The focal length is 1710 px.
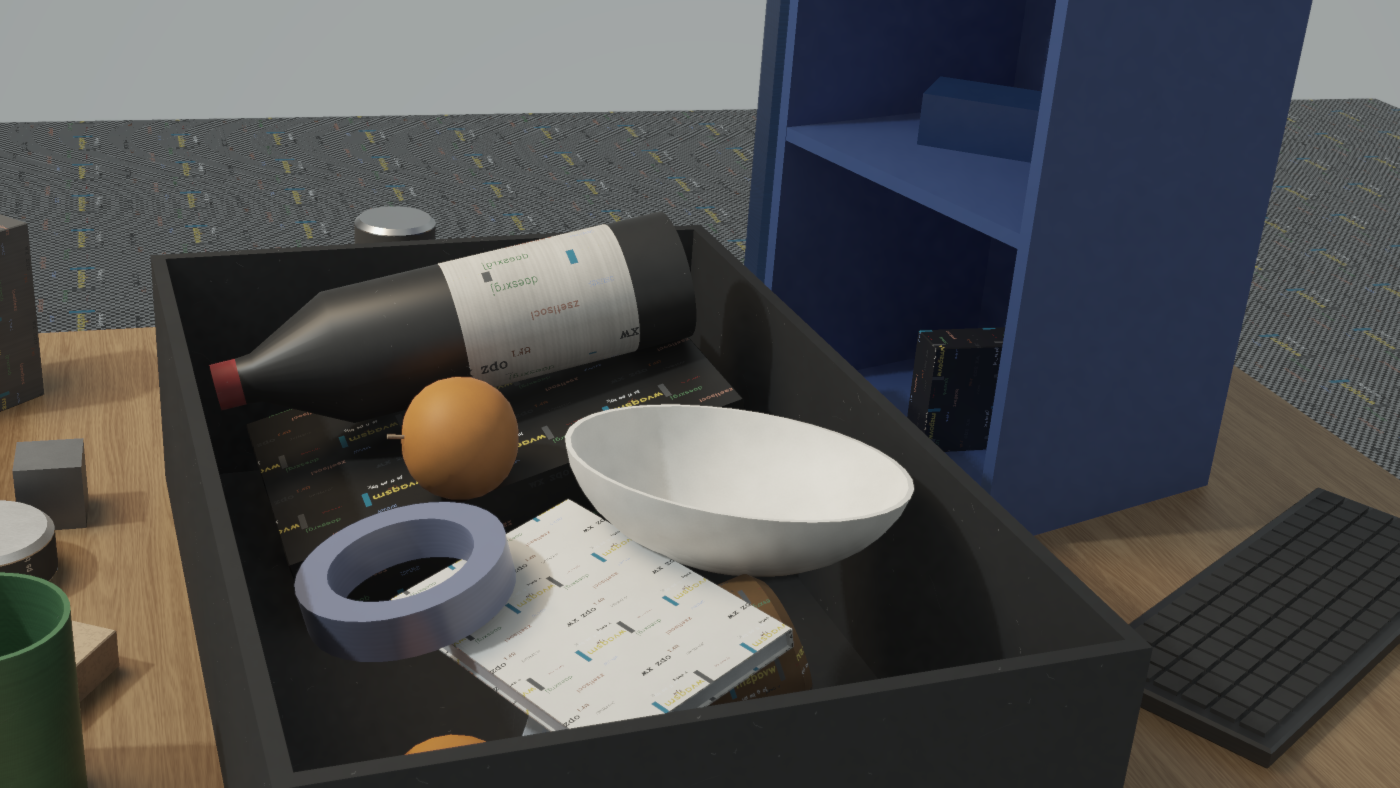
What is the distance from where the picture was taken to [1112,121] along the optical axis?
1.118m

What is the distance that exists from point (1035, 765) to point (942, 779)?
0.049 metres

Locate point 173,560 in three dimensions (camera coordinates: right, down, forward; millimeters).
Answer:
(-347, 110, 1127)

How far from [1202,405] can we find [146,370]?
2.749 ft

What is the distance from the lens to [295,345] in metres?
1.076

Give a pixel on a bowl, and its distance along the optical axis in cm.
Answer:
(737,482), 101.0 cm

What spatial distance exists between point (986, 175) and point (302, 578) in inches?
24.10

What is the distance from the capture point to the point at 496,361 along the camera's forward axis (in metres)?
1.101

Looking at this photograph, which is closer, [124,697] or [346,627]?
[346,627]

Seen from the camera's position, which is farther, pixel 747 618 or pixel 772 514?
pixel 772 514

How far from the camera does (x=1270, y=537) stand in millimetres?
1228

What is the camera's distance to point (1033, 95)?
1308 mm

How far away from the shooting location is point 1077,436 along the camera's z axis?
1.225m

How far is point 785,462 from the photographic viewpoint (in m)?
1.015

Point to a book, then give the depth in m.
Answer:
(609, 628), 0.842 m

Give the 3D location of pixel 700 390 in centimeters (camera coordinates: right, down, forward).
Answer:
(0.0, -0.2, 111.4)

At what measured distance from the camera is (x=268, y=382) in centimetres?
108.1

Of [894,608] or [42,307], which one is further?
[42,307]

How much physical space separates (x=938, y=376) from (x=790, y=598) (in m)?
0.257
